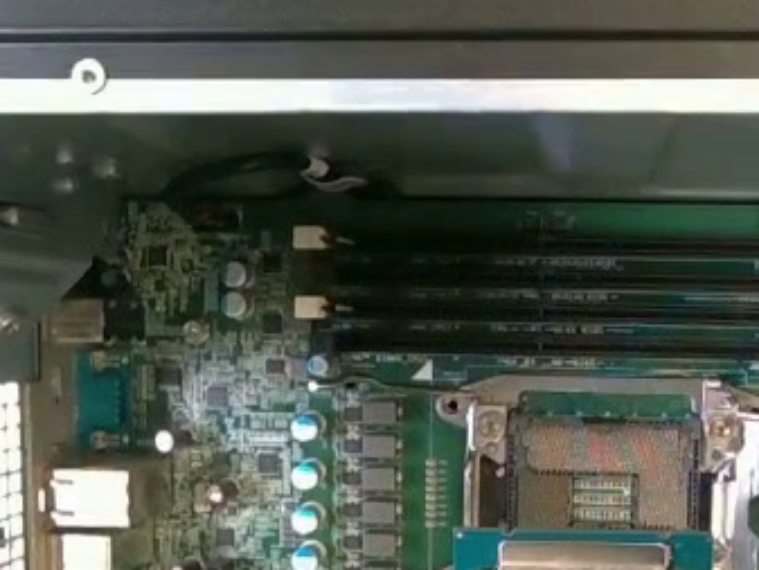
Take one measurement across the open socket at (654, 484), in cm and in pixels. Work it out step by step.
Real span ~ 9.0 cm
Edge pixels: (465, 466), (757, 494)
Span in the image = sqrt((757 - 465)**2 + (494 - 466)**2) = 293 px
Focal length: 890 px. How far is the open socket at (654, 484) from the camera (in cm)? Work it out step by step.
Distance = focal length * real span / span in the image = 890 * 9.0 / 293 = 27.3 cm
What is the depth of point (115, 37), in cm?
12.6
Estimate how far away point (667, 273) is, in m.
0.271
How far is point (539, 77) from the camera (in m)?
0.122
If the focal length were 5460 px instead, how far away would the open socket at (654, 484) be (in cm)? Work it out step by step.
Distance = focal length * real span / span in the image = 5460 * 9.0 / 293 = 167.7 cm
